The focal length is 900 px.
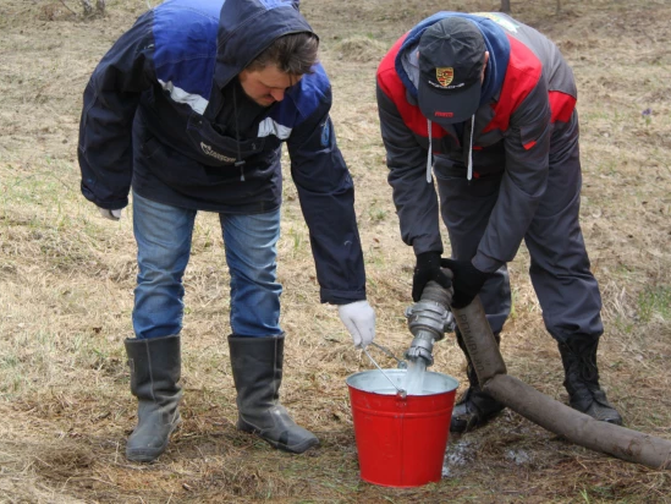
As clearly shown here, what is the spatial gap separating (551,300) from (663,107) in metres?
6.66

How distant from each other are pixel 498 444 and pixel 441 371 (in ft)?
2.52

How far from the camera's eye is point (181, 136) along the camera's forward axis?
314 centimetres

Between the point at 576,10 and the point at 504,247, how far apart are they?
11878mm

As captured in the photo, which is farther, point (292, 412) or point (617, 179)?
point (617, 179)

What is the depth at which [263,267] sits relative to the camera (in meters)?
3.43

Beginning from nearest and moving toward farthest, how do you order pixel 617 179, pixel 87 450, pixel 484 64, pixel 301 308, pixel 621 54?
pixel 484 64
pixel 87 450
pixel 301 308
pixel 617 179
pixel 621 54

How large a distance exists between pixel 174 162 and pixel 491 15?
50.2 inches

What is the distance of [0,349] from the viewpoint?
14.1 ft

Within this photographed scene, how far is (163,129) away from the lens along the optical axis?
10.5ft

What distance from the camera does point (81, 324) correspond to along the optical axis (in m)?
4.67

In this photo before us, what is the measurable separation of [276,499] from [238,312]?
0.78m

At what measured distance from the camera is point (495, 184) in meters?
3.53

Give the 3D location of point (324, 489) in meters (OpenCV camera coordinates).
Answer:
(-0.04, 0.83, 3.18)

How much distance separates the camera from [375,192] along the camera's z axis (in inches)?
287

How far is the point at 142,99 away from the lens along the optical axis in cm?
311

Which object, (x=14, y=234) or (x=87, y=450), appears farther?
(x=14, y=234)

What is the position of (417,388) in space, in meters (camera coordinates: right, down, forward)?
(0.28, 0.47, 3.13)

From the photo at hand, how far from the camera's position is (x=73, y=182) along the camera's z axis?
273 inches

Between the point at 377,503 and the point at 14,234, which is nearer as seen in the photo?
the point at 377,503

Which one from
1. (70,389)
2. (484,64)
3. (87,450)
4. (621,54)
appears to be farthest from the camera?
(621,54)

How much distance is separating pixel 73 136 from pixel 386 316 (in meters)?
4.58

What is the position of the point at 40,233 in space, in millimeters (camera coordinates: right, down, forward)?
(-1811, -116, 5571)
